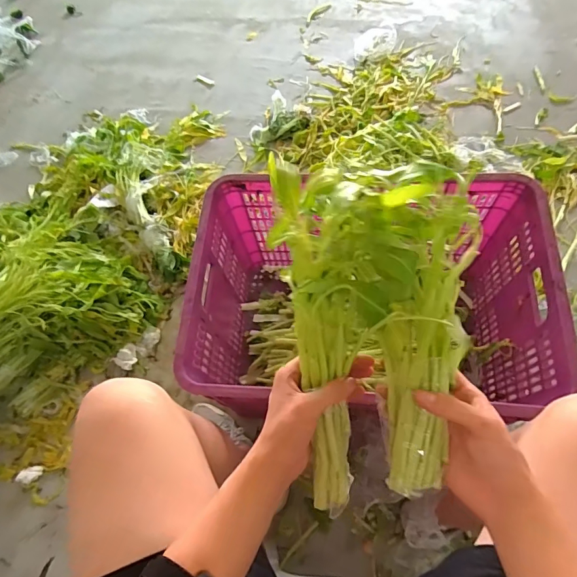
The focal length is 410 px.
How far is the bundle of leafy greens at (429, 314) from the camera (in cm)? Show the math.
Edge pixels: (435, 164), (400, 494)
Actual span ≈ 33.0 cm
Apparent span = √((435 - 400)² + (494 - 164)²) = 332 px
Distance from the camera = focal length × actual span / apparent span = 410 × 33.0 / 332 = 40.8 cm
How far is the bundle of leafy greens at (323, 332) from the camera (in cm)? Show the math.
Edge pixels: (314, 173), (326, 511)
Actual span ≈ 34.5 cm
Apparent span = √((326 - 314)² + (511 - 173)²) = 338 px
Distance from the camera = focal length × actual span / apparent span = 410 × 34.5 / 338 = 41.8 cm
